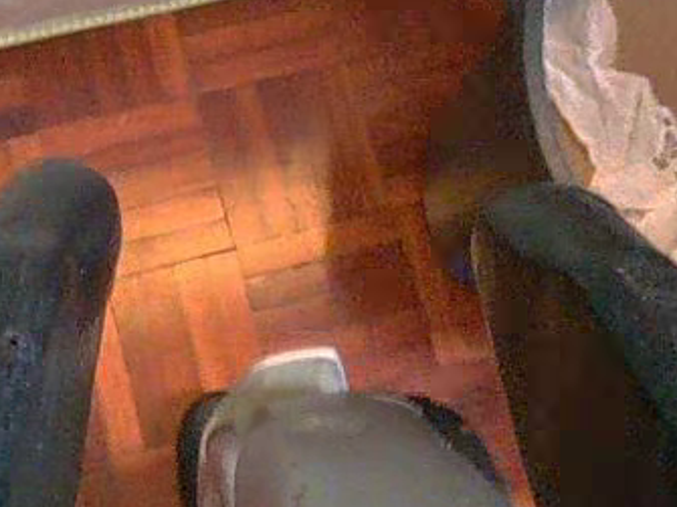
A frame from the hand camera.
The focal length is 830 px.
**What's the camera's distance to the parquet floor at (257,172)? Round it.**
approx. 62 centimeters

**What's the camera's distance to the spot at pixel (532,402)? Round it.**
approx. 10 centimeters

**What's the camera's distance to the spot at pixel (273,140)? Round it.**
approx. 62 centimeters

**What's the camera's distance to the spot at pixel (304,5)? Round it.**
approx. 64 centimeters

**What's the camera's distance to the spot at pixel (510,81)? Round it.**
approx. 38 centimeters

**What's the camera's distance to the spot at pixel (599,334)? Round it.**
approx. 8 centimeters

